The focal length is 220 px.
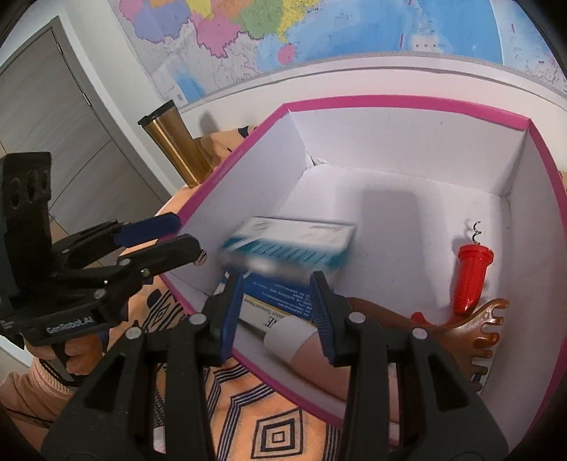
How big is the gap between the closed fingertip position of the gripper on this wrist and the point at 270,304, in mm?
52

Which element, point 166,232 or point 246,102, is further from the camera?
point 246,102

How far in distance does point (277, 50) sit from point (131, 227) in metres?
0.289

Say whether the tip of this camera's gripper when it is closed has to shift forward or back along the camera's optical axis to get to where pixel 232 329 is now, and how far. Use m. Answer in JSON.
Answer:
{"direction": "back", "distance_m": 0.047}

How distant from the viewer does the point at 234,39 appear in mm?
253

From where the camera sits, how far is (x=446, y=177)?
18.7 cm

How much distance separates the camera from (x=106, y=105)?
0.866 meters

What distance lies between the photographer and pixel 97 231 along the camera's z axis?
144mm

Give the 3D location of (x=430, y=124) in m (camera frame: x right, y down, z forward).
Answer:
(0.151, -0.096, 0.157)

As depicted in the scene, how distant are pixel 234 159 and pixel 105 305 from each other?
0.599ft

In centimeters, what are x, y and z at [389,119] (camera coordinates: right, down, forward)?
(11.8, -10.6, 18.4)

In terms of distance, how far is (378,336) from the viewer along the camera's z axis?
0.064 meters

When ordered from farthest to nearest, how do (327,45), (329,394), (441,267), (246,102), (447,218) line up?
(246,102) > (327,45) > (447,218) > (441,267) > (329,394)

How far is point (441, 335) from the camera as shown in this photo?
103mm

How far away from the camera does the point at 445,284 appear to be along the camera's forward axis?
13.9 cm

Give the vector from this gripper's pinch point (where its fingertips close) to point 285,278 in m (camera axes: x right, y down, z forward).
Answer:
(0.008, 0.011, 0.054)

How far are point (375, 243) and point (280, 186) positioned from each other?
0.139 metres

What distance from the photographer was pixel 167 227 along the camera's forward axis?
16.6 centimetres

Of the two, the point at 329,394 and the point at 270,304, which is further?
the point at 270,304

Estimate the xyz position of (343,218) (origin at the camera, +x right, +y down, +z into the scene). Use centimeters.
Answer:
(7.6, -0.5, 23.3)

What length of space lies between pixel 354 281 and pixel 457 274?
0.327 ft

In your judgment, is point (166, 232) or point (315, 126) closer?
point (166, 232)

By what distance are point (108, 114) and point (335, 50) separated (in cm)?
135.3

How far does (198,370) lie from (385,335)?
0.215ft

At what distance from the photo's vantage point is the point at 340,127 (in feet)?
0.763

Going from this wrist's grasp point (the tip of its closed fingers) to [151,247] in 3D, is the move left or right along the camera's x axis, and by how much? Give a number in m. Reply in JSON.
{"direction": "left", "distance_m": 0.074}

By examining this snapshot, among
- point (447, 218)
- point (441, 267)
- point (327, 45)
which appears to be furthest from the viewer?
point (327, 45)
